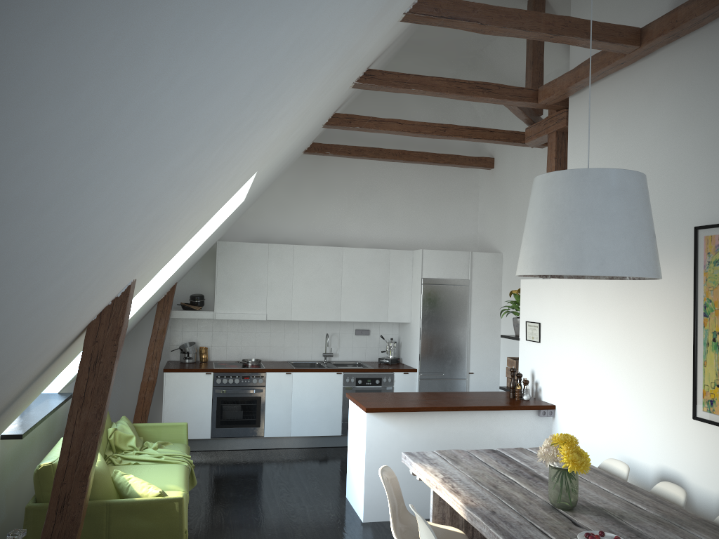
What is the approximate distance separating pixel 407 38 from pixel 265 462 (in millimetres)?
4805

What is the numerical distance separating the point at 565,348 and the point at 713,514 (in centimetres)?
178

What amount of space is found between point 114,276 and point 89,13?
5.87 feet

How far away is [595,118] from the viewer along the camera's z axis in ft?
16.2

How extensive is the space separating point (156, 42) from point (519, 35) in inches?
141

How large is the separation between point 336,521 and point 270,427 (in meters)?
2.25

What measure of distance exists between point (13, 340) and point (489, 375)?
6683 mm

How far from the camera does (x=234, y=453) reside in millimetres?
6860

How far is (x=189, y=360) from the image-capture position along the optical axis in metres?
7.36

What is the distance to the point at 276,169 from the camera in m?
5.77

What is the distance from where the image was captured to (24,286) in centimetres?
125

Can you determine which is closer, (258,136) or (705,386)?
(258,136)

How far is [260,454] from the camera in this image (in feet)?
22.5

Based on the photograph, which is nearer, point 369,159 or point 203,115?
point 203,115

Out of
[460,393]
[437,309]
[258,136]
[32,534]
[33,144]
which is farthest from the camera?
[437,309]

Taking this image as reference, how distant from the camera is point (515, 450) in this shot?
426 centimetres

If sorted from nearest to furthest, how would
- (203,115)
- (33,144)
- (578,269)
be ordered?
(33,144) → (203,115) → (578,269)

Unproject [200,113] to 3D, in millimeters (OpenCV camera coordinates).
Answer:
(-340, -334, 1329)

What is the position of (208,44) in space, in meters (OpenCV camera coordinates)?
(-0.24, -0.36, 0.99)

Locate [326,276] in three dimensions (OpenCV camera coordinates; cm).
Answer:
(-40, 9, 754)

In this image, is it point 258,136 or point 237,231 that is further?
point 237,231

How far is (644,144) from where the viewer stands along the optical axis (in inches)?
172

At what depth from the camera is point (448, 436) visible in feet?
16.9
